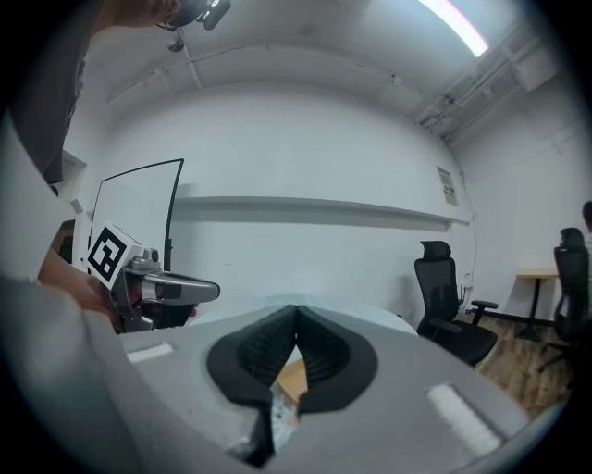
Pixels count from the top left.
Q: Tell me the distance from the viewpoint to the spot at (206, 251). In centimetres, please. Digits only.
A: 103.5
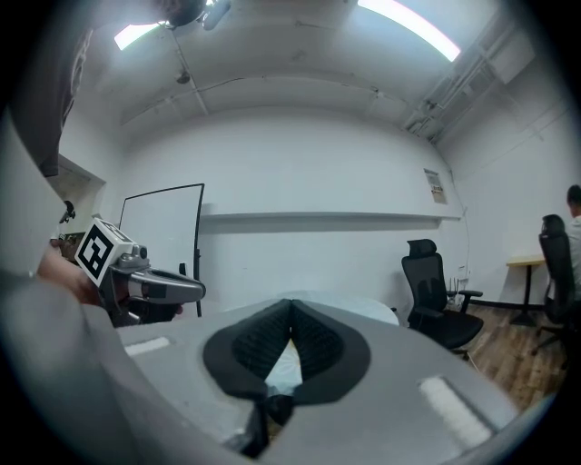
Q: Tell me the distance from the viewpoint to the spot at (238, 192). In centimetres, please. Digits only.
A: 126.3
